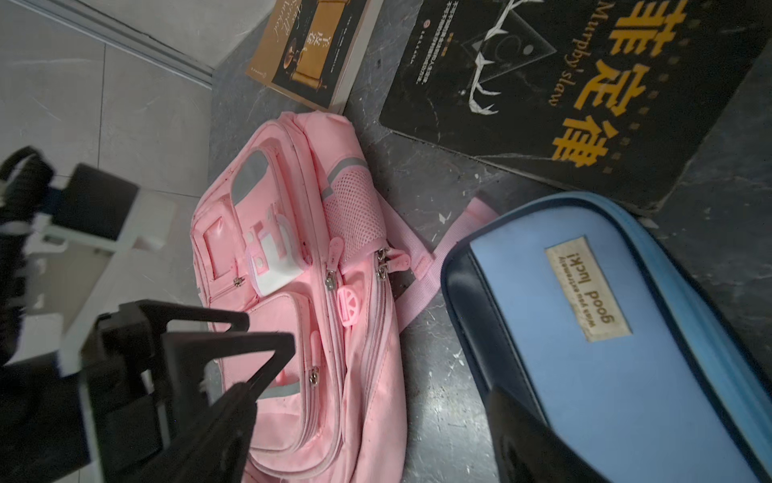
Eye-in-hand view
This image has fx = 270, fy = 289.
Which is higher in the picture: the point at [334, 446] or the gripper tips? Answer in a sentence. The gripper tips are higher in the picture.
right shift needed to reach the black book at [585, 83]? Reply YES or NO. YES
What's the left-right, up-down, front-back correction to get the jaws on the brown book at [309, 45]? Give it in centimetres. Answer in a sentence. The gripper-frame move from the fingertips to the brown book at [309, 45] is 7.5cm to the left, 14.2cm up and 36.3cm forward.
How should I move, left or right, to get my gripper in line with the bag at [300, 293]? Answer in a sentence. The side of the gripper that the bag is on is the left.
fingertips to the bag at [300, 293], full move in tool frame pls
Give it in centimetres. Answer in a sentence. The fingertips will meet the bag at [300, 293] after a gripper-frame move of 7.0cm to the left, 8.5cm down and 16.9cm forward.
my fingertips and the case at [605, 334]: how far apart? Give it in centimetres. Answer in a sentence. The case sits 12.8cm from the gripper's fingertips.
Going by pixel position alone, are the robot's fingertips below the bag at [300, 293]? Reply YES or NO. YES.
